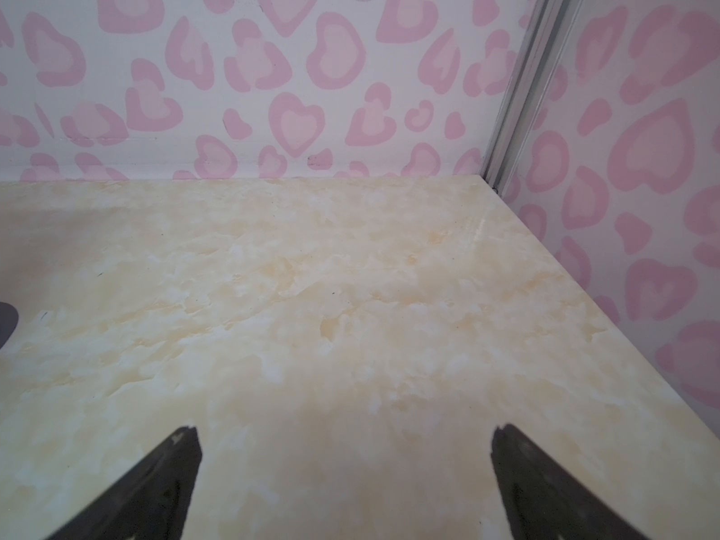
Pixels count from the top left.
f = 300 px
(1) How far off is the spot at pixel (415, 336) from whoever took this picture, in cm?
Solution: 24.0 cm
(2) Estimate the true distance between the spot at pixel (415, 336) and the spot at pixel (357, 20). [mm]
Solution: 336 mm
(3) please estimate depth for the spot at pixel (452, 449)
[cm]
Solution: 18.4 cm
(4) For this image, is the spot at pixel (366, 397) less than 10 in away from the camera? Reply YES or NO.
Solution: YES
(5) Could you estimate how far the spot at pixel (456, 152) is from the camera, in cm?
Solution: 46.3 cm
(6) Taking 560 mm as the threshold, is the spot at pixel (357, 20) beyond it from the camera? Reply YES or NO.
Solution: NO
